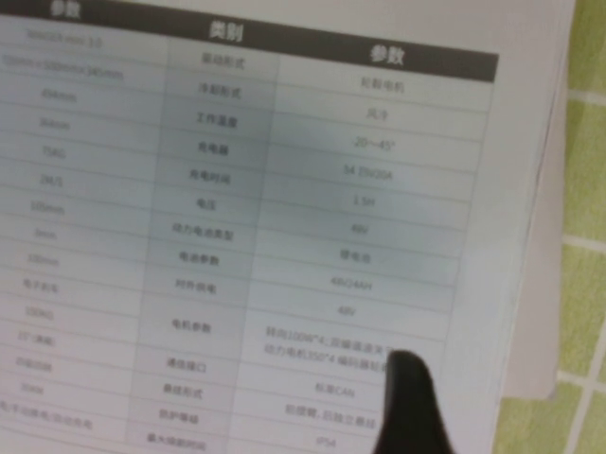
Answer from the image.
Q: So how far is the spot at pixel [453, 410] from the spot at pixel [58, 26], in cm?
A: 16.8 cm
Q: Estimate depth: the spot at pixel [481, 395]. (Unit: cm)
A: 17.5 cm
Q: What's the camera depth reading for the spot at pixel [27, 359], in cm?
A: 18.3 cm
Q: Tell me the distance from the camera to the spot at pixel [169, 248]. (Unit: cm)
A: 17.4 cm
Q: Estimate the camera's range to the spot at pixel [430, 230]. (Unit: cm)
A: 16.9 cm
